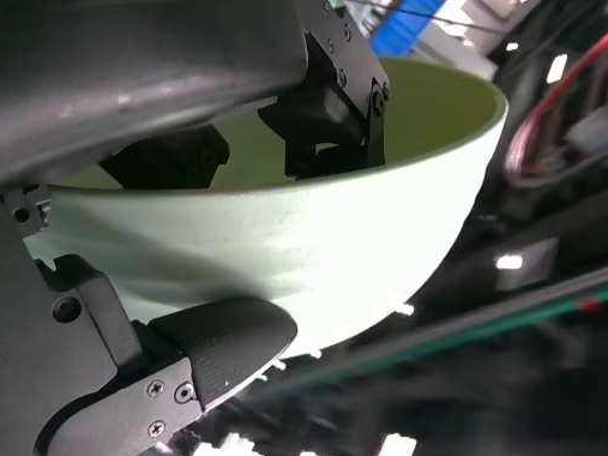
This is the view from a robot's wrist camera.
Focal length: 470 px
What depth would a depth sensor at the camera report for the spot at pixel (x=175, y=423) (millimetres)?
82 millimetres
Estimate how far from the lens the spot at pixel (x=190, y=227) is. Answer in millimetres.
87 millimetres
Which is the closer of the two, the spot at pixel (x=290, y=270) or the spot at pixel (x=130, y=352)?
the spot at pixel (x=130, y=352)
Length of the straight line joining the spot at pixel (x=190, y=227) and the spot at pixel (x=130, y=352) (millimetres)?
24 millimetres
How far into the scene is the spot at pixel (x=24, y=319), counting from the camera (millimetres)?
64 millimetres
